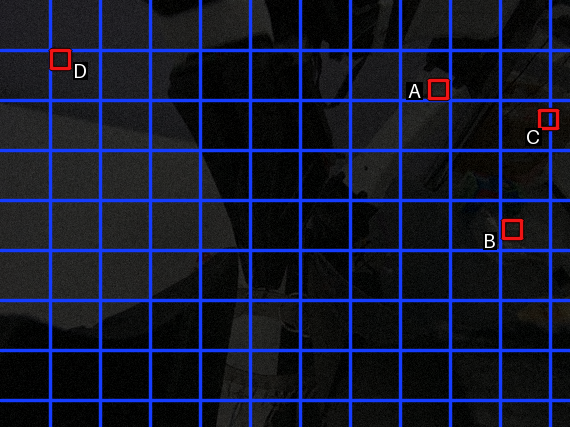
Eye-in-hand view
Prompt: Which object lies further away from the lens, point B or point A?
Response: point B

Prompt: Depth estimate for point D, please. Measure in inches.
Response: 28.7

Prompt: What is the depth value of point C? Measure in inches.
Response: 32.5

